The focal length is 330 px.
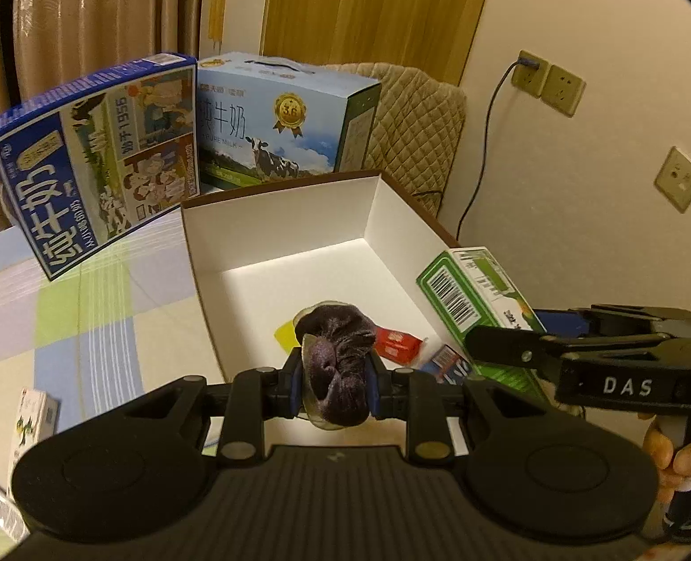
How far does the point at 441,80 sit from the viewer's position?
2.180 feet

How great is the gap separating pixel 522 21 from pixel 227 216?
2.388ft

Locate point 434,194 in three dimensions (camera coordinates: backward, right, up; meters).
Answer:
(-0.825, 0.231, 0.222)

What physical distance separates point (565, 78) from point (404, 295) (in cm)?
56.3

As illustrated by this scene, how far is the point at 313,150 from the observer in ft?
1.30

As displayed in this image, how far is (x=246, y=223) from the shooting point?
1.170 ft

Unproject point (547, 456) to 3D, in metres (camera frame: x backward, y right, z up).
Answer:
(-0.052, 0.041, -0.036)

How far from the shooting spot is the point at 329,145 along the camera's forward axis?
382 millimetres

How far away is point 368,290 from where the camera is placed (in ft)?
1.37

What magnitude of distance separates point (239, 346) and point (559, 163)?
2.258 ft

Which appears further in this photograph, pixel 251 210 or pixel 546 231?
pixel 546 231

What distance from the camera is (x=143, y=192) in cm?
38.7

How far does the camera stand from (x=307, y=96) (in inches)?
13.70

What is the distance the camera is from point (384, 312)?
0.40 metres

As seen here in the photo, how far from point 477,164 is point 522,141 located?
15.0cm

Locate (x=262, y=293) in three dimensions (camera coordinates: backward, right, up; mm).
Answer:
(-383, -98, -16)

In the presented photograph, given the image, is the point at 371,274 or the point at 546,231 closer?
the point at 371,274

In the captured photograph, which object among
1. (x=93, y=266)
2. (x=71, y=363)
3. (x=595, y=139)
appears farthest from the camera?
(x=595, y=139)

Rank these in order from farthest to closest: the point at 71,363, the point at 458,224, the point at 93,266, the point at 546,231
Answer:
1. the point at 458,224
2. the point at 546,231
3. the point at 93,266
4. the point at 71,363

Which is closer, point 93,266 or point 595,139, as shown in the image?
point 93,266

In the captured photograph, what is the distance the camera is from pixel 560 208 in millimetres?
602

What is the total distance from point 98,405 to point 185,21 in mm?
1257

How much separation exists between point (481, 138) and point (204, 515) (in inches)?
33.68
